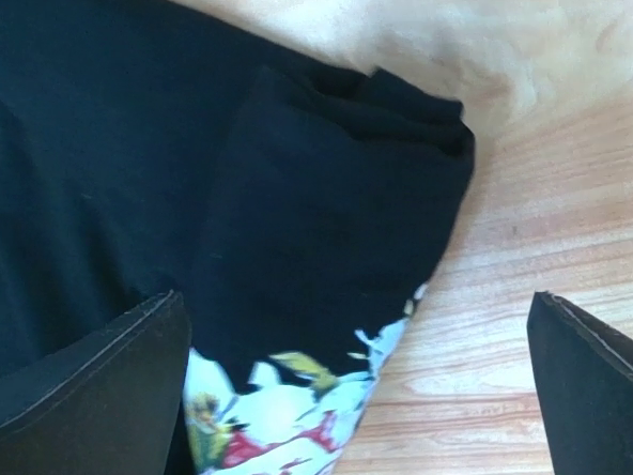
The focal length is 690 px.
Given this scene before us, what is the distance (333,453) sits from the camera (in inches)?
8.63

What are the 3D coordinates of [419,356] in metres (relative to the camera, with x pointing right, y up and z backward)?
(0.037, -0.042, -0.243)

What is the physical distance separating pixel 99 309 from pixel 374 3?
16.3 centimetres

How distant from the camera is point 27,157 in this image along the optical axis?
278 mm

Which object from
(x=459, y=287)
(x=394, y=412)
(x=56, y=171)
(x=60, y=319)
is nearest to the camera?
(x=459, y=287)

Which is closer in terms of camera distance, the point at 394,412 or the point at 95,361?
the point at 95,361

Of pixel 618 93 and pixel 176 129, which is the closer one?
pixel 618 93

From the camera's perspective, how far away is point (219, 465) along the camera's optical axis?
208 millimetres

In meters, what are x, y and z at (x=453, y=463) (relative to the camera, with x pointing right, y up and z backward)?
(0.051, -0.083, -0.250)

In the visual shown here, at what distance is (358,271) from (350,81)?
0.06m

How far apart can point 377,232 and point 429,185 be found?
0.02 metres

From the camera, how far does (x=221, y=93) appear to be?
24.0cm

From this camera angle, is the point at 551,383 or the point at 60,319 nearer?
the point at 551,383

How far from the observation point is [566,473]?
0.395 ft

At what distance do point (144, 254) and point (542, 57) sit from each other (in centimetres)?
16.0

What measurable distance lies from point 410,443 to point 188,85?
15.2cm

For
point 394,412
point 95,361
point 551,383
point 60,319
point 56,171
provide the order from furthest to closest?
1. point 60,319
2. point 56,171
3. point 394,412
4. point 551,383
5. point 95,361

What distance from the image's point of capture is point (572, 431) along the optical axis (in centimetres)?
11.7

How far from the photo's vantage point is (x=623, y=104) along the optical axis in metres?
0.20

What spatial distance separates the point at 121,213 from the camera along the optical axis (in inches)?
10.47

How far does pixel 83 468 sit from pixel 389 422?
0.17 metres

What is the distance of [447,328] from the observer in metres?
0.24

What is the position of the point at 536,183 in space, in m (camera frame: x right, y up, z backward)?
(0.069, 0.017, -0.211)
